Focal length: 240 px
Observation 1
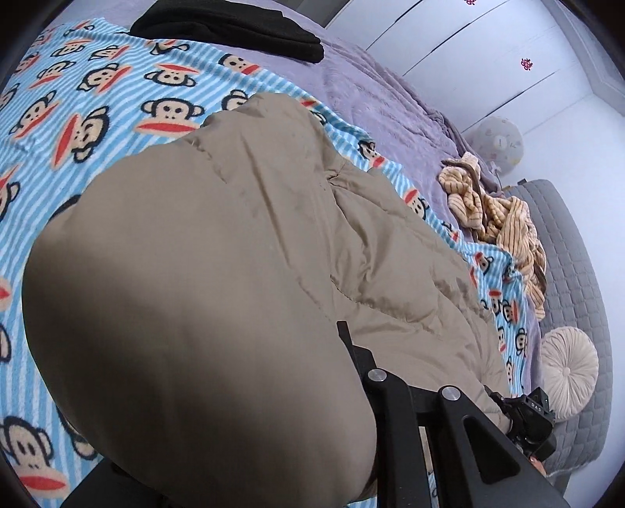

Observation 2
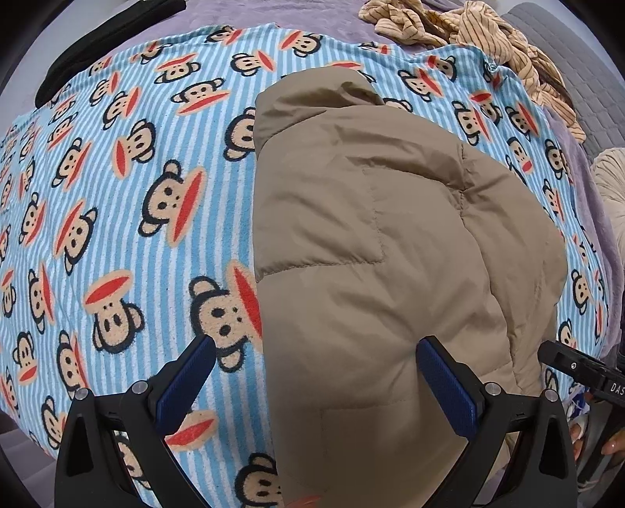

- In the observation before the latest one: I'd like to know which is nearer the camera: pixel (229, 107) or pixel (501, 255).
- That would be pixel (229, 107).
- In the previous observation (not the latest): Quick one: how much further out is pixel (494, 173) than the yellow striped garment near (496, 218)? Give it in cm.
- 54.2 cm more distance.
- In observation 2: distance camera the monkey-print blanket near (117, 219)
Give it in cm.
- It's roughly 18.5 cm from the lens.
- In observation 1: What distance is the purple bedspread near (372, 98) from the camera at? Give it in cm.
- About 56.1 cm.
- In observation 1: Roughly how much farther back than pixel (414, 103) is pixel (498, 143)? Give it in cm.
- Close to 47.0 cm.
